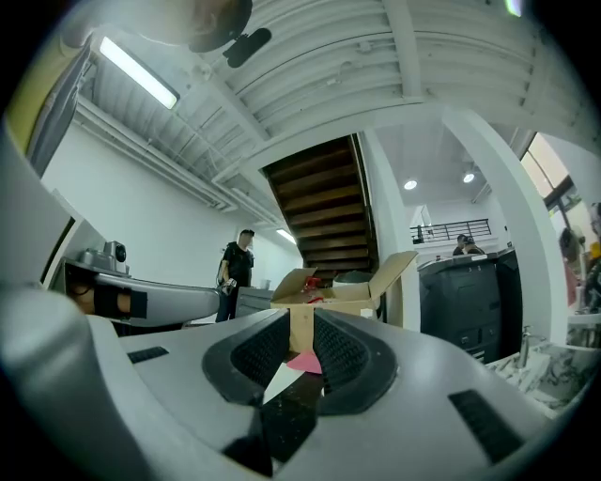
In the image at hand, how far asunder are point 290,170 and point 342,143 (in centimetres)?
75.4

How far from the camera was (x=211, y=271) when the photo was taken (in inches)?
91.88

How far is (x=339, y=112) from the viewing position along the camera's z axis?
105.5 cm

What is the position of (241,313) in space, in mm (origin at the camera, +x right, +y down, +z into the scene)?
(-531, 660, 1128)

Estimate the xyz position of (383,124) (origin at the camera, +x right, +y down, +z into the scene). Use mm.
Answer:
(808, -1130, 1063)

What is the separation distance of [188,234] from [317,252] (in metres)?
2.335

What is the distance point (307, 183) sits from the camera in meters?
1.869

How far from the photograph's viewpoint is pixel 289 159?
1.842 metres

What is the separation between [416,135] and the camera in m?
2.631

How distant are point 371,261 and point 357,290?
1.534 metres

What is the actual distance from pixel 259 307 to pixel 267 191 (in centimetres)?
175.0

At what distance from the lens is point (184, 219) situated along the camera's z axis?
2.003 metres

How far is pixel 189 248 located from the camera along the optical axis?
2039mm

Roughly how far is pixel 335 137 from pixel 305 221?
1.249 m

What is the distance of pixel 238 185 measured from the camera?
7.570ft

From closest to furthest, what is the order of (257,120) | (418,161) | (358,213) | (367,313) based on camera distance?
(367,313)
(257,120)
(358,213)
(418,161)

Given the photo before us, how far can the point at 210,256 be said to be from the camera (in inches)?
93.12

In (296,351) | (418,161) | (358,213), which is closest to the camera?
(296,351)

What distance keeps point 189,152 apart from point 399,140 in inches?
186.37

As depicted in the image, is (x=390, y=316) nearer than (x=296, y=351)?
No

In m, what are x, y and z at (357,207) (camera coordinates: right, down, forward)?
(0.780, -0.447, 1.895)

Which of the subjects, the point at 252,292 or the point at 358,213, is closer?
the point at 252,292

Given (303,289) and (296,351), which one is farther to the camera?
(303,289)
